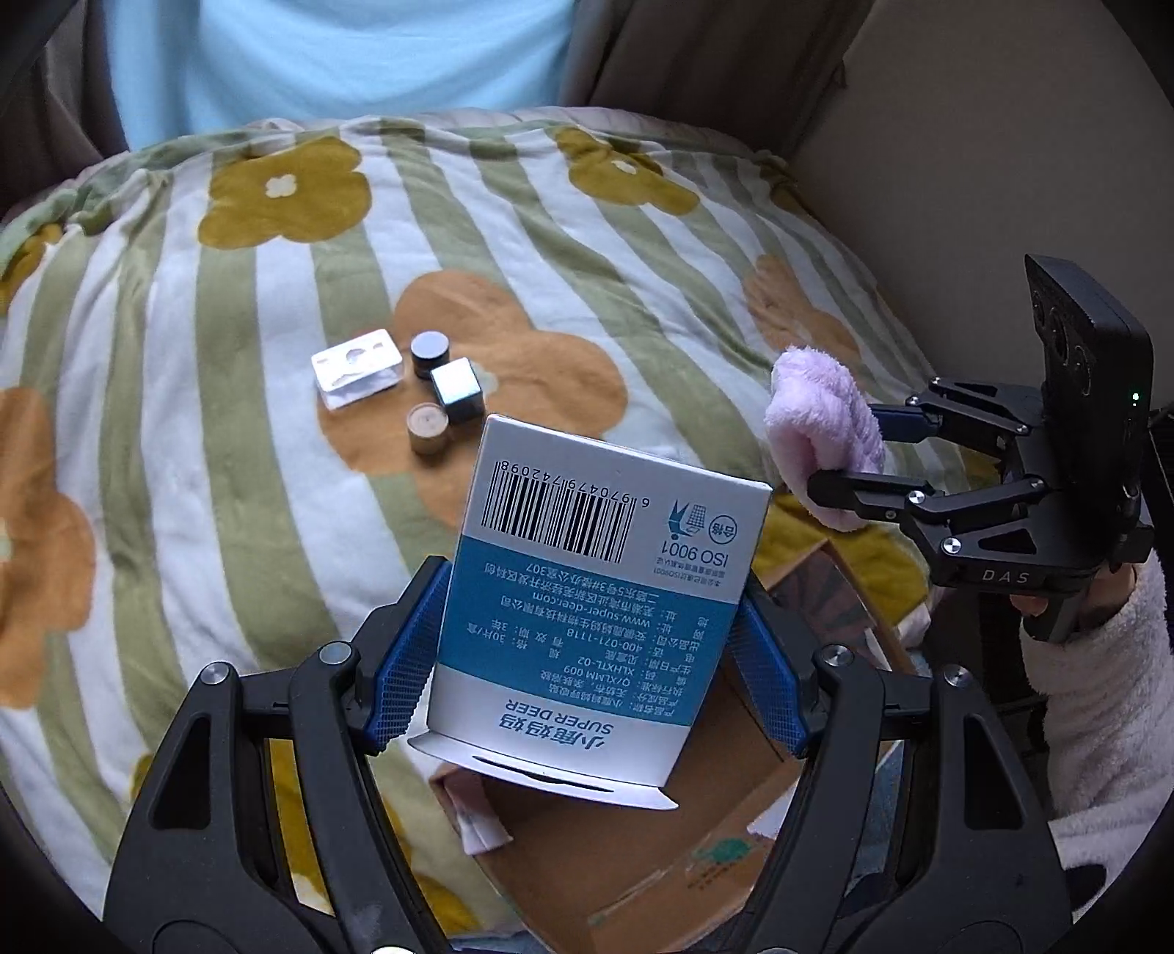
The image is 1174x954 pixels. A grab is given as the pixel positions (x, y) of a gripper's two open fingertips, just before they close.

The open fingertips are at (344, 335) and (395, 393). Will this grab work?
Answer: Yes

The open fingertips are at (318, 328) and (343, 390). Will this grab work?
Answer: No

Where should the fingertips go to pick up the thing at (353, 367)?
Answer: [[347, 335], [368, 398]]

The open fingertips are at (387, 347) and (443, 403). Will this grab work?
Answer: No

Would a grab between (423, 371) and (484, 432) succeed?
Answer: Yes

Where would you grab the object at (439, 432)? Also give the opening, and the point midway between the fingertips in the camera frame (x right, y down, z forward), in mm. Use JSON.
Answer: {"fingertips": [[415, 387], [464, 431]], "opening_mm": 61, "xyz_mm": [-124, -33, 361]}

